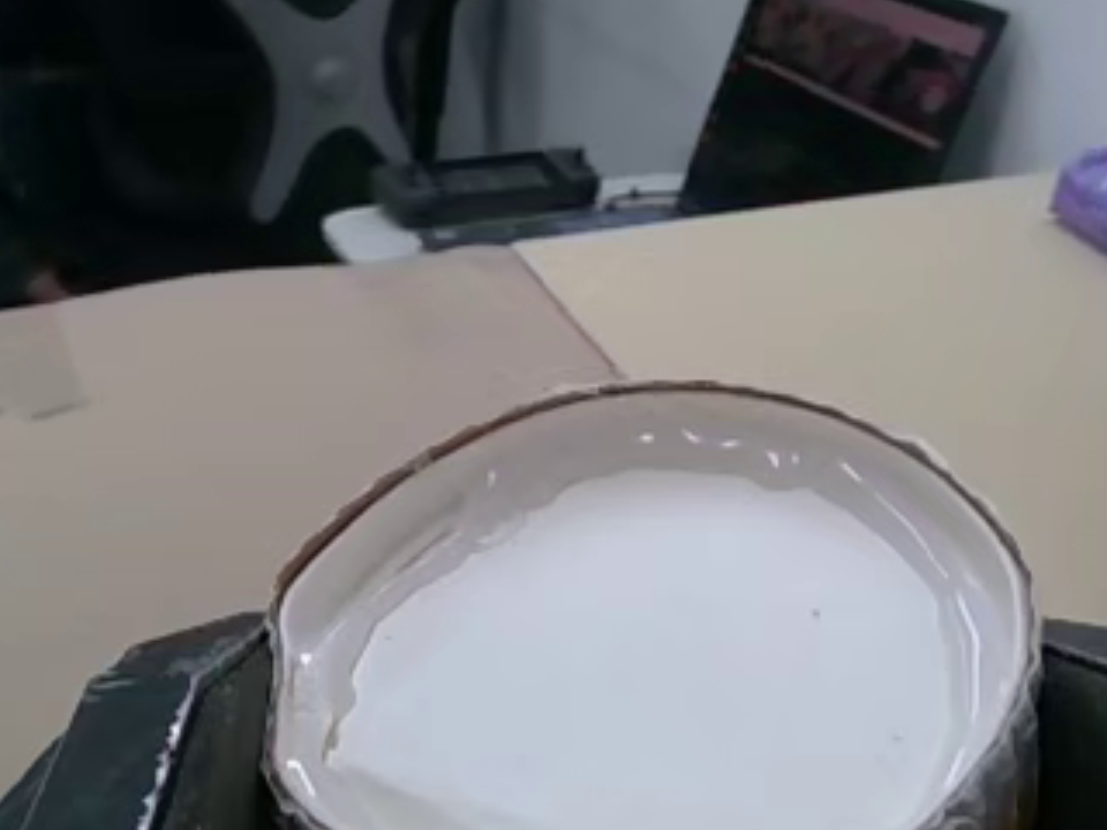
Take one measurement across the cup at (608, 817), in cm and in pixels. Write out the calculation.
True size ≈ 4.6 cm
Endpoints: (285, 817), (1022, 817)
Size in the image = 1022 - 285 = 737 px
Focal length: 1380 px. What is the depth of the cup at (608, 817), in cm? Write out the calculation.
Depth = focal length * true size / size in the image = 1380 * 4.6 / 737 = 8.6 cm
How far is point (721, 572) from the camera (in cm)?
10.5
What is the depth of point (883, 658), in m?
0.094
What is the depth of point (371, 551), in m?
0.109
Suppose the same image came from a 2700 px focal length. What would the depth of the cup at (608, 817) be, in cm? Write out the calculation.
Depth = focal length * true size / size in the image = 2700 * 4.6 / 737 = 16.9 cm
